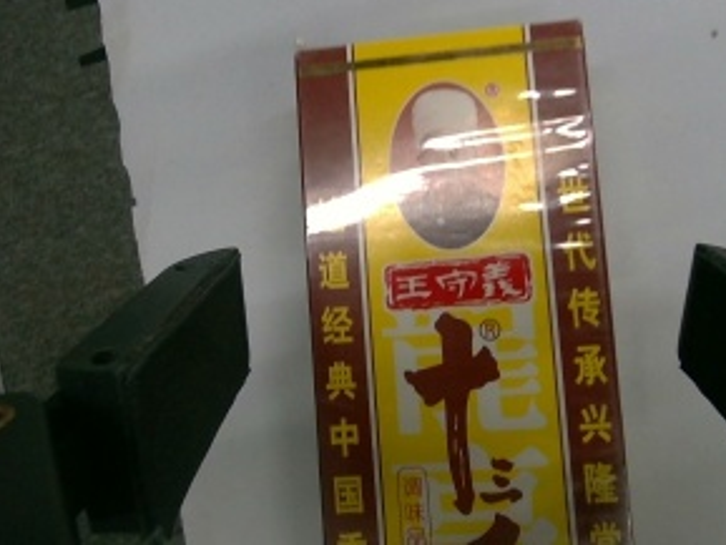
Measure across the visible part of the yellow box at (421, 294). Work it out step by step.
True size ≈ 5.8 cm
Edge pixels: (309, 302), (607, 282)
Size in pixels = sqrt((607 - 309)^2 + (302 - 282)^2) = 299 px
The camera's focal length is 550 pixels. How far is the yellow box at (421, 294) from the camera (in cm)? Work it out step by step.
Depth = focal length * true size / size in pixels = 550 * 5.8 / 299 = 10.7 cm
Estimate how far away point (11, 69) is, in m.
0.725
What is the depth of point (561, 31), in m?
0.108
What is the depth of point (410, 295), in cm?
10.6
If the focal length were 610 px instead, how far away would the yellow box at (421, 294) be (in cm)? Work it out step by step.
Depth = focal length * true size / size in pixels = 610 * 5.8 / 299 = 11.8 cm
